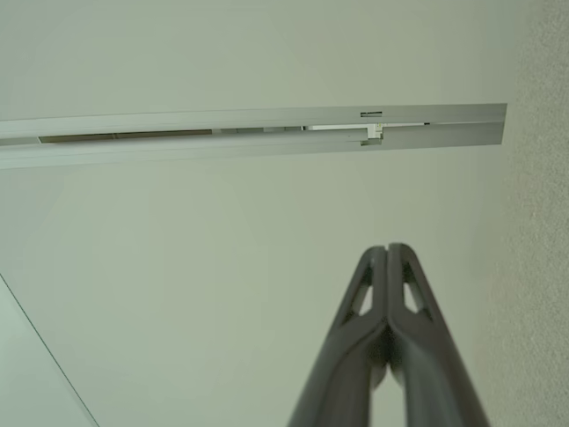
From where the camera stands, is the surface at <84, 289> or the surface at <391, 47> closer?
The surface at <391, 47>
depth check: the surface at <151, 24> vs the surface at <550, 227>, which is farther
The surface at <151, 24>
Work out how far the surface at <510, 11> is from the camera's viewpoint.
0.585 m
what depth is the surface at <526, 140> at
0.312 m
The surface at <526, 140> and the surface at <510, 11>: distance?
0.388 m
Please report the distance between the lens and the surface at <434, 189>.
0.767 m
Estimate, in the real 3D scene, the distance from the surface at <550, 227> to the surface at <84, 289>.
0.971 m
